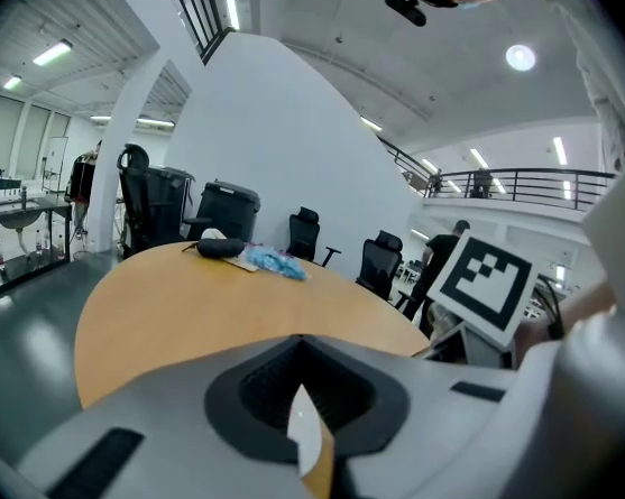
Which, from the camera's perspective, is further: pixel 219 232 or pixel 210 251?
pixel 219 232

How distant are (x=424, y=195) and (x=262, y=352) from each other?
5.418 metres

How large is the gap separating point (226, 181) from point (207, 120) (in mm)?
924

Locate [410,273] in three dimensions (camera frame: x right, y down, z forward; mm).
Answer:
(3624, 862, 5822)

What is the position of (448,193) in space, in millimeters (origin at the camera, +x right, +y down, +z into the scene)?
(3613, -1488, 3758)

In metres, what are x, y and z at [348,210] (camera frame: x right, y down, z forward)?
(0.521, -0.568, 2.399)

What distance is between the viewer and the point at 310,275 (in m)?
0.756

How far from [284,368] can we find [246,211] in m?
1.622

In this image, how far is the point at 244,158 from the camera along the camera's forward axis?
6.308ft

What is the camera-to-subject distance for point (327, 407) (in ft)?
0.251

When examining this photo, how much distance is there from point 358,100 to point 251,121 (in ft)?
12.893

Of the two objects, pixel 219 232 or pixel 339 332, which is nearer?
pixel 339 332

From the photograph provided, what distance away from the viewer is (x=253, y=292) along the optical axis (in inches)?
17.36

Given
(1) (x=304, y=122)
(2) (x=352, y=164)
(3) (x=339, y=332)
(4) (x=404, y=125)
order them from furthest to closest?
(4) (x=404, y=125), (2) (x=352, y=164), (1) (x=304, y=122), (3) (x=339, y=332)

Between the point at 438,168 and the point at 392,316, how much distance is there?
5.935 m

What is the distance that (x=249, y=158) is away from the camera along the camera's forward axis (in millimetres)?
1939

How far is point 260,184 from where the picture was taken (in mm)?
2047

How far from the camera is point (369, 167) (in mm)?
2323

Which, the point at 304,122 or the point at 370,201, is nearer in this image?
the point at 304,122

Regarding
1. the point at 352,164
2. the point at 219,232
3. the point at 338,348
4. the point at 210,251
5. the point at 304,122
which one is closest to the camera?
the point at 338,348

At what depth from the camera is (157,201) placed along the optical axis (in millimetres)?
1200

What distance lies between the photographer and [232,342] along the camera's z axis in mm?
251

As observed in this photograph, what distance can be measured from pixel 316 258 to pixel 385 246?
1.009 m
